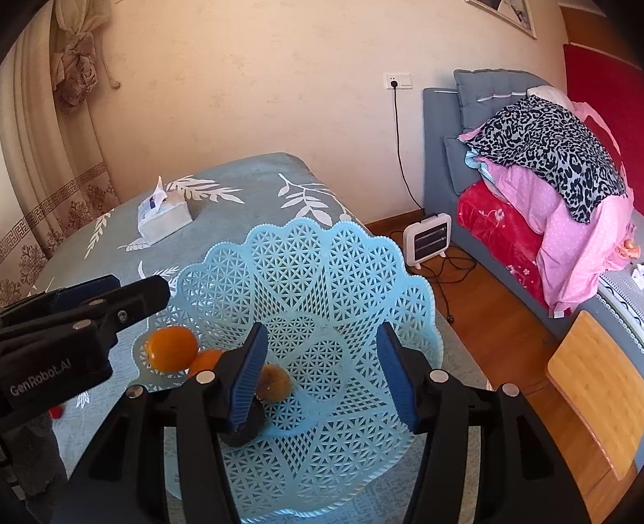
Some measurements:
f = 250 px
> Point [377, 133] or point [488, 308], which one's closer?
point [488, 308]
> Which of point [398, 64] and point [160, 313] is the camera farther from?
point [398, 64]
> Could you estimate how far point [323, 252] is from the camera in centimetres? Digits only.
20.8
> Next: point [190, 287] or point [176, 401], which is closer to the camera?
point [176, 401]
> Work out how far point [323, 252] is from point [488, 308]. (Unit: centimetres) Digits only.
114.2
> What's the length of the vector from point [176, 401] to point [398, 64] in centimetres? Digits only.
150.5
